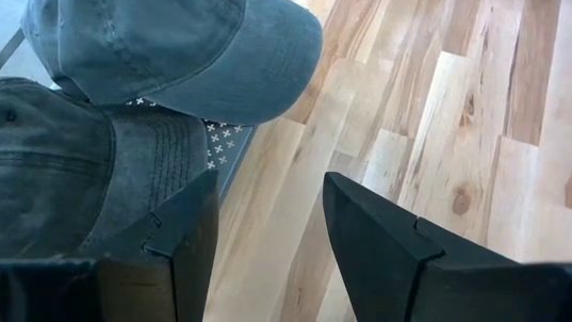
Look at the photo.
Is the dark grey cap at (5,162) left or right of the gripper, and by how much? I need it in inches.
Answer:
6.9 left
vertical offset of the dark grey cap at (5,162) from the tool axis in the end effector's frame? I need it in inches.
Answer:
1.8 down
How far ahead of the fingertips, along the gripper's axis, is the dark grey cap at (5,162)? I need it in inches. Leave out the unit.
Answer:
4.7
